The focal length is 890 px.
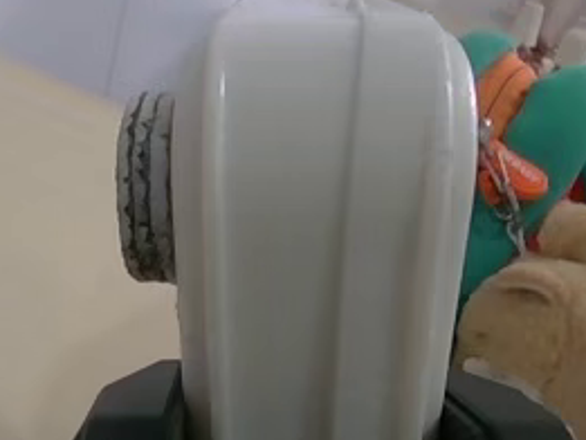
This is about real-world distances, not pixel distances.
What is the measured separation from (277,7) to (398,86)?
0.59 inches

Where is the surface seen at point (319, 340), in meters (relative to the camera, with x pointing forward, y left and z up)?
(0.078, -0.002, -0.011)

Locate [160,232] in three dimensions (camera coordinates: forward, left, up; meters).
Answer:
(0.090, 0.013, -0.001)

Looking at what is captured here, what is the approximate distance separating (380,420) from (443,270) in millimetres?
15

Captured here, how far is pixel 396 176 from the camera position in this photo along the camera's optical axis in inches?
3.07

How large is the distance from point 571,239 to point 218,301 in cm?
16.7

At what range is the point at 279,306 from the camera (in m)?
0.078

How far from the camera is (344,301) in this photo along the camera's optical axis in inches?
3.06

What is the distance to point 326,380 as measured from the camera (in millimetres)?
78

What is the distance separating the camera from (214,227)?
0.255 feet

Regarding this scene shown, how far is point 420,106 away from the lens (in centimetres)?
7.9

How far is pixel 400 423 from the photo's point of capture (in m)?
0.079

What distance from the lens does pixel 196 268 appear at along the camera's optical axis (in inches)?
3.12

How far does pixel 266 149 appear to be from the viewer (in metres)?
0.078

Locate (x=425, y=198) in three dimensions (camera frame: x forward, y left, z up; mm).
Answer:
(78, -11, 2)
